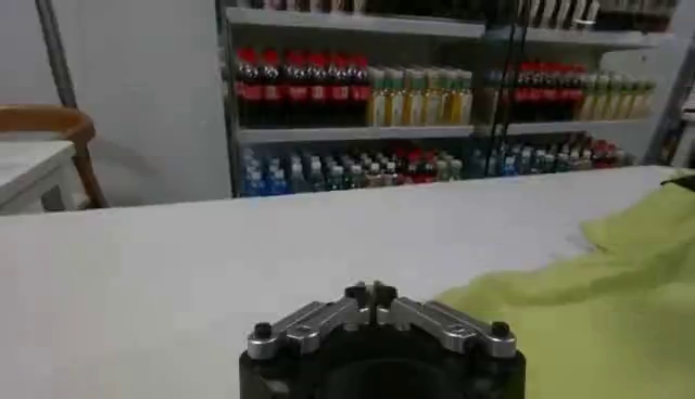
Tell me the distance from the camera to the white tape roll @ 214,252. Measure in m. I don't see the white tape roll anywhere in the frame.
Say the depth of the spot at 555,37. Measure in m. approx. 1.41 m
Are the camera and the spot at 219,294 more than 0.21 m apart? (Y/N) Y
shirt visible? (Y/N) Y
